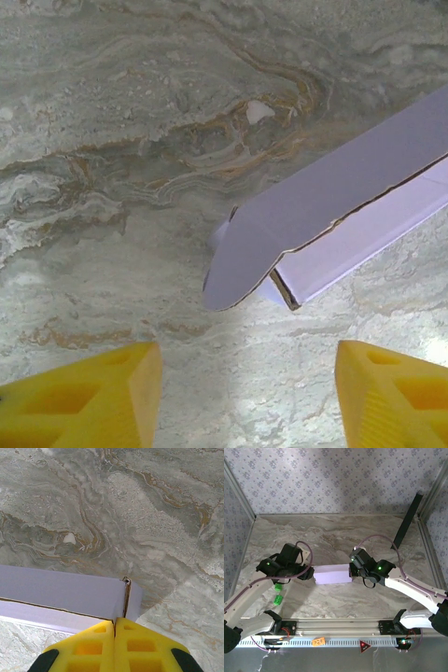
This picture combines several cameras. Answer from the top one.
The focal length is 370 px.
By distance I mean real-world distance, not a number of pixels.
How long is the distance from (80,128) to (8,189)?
6.4 centimetres

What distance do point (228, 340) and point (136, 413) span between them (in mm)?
190

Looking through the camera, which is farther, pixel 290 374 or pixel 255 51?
pixel 255 51

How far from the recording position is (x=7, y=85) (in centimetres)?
26.3

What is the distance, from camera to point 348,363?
81 millimetres

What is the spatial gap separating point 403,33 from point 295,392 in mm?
301

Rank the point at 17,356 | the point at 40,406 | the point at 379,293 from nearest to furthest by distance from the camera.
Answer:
the point at 40,406, the point at 17,356, the point at 379,293

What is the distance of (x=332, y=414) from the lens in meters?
0.262

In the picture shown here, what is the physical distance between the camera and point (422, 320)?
27.5cm

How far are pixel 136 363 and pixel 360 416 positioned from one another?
49 millimetres

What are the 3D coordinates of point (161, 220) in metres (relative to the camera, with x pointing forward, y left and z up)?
(0.264, 0.044, 0.002)

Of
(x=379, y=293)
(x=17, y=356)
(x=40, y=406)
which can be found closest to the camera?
(x=40, y=406)

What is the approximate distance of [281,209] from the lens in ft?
0.450

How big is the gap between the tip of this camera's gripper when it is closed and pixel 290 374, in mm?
189

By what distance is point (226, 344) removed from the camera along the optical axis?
259 mm

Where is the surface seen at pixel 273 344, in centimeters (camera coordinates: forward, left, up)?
(26.3, -3.6, -8.7)

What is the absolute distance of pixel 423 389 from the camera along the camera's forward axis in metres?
0.068

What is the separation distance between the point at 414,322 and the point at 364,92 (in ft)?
0.609

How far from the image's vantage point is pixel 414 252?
28.0 centimetres

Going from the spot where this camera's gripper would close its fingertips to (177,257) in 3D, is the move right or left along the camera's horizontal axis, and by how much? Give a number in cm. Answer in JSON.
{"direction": "left", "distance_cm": 3.8}

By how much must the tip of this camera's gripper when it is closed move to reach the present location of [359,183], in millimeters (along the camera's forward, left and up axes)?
(42, -45, 50)

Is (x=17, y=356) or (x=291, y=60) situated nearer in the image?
(x=17, y=356)

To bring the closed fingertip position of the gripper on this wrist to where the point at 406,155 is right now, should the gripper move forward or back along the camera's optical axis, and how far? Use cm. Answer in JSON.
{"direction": "forward", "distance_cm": 4.4}

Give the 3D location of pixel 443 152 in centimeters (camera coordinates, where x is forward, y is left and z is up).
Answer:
(13.3, -8.2, 2.7)

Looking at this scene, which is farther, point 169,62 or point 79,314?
point 169,62

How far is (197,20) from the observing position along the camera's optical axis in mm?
281

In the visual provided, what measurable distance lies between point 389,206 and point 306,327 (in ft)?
0.522
